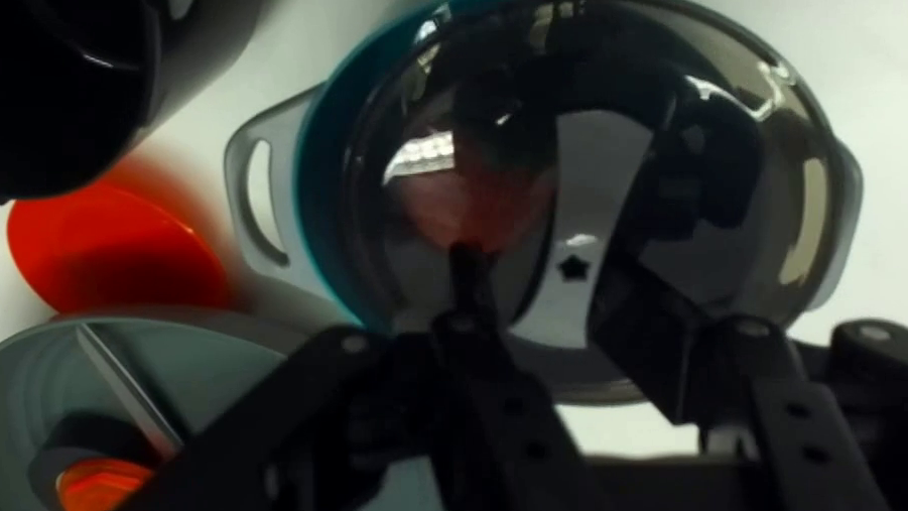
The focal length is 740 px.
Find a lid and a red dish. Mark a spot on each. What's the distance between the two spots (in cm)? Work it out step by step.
Lid: pixel (602, 165), depth ≈ 16.0 cm
Red dish: pixel (119, 256), depth ≈ 30.6 cm
Difference across the image ≈ 16.4 cm
Depth difference = 30.6 - 16.0 = 14.6 cm
Straight-line distance = √(difference across the image² + depth difference²) = √(16.4² + 14.6²) = 22.0 cm
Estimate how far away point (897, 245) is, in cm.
25.0
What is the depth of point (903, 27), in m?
0.217
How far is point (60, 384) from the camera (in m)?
0.345
